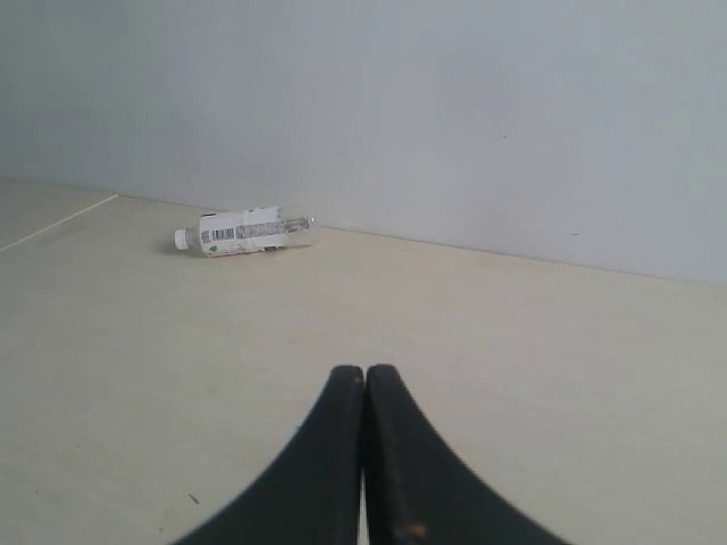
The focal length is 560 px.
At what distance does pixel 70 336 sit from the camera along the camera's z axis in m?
0.691

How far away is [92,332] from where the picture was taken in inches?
27.42

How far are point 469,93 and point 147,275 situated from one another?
0.513m

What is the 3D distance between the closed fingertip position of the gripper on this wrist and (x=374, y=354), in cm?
49.2

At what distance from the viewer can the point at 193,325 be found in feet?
2.262

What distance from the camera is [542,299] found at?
672 millimetres

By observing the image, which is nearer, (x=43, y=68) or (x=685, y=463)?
(x=685, y=463)

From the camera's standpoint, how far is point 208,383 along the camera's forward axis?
0.591 m

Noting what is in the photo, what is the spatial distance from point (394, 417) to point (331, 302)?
2.020ft

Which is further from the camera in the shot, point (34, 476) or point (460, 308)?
point (460, 308)

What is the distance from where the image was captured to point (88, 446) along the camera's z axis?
52.6cm

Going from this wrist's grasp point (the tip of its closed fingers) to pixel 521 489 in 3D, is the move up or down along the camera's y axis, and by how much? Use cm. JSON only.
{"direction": "down", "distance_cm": 15.6}

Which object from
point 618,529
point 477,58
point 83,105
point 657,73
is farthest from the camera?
point 83,105

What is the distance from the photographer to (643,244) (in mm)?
682

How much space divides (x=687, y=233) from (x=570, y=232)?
12.7cm

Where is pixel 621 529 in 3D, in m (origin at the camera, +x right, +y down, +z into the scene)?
(0.188, 0.202, 0.408)

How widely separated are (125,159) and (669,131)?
2.949 feet

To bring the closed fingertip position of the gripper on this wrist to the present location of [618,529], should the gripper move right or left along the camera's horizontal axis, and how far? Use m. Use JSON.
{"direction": "right", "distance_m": 0.186}

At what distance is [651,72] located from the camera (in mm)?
590

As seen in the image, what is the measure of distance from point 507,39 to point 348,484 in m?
0.649

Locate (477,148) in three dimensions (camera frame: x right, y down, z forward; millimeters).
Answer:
(149, -131, 720)

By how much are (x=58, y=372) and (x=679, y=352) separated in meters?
0.661

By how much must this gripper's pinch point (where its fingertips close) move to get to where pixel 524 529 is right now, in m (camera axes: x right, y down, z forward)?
(0.019, 0.000, -0.057)

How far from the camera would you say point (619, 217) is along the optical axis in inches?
26.77

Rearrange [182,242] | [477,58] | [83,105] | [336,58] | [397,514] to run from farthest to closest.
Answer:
[83,105] → [182,242] → [336,58] → [477,58] → [397,514]

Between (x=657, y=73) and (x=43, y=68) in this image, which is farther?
(x=43, y=68)

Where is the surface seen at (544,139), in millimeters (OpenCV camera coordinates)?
(220, -134, 676)
